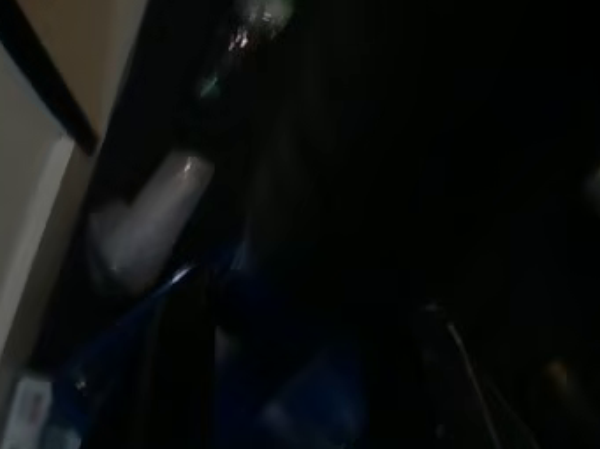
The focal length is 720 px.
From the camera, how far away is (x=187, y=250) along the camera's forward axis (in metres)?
0.683

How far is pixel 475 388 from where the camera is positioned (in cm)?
8.4

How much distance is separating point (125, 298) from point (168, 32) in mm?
288

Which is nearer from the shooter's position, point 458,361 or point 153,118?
point 458,361

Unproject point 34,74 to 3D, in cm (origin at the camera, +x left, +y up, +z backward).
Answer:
(20.3, 11.3, -52.3)

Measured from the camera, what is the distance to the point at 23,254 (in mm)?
598

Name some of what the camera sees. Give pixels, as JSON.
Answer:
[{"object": "dustpan", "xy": [284, 441]}]

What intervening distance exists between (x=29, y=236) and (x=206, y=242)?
167 mm

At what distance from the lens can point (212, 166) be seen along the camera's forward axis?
27.61 inches

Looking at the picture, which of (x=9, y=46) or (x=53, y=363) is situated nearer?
(x=9, y=46)

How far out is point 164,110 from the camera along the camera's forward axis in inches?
28.50

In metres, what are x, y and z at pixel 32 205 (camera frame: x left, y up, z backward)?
(0.232, 0.016, -0.599)

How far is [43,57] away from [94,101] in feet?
0.649

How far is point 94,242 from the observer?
2.132ft

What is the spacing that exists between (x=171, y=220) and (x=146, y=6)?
26.4 centimetres

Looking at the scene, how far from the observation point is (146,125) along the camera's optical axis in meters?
0.719

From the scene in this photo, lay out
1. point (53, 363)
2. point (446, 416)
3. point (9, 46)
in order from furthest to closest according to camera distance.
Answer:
point (53, 363) > point (9, 46) > point (446, 416)

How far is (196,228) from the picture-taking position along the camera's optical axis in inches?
27.13
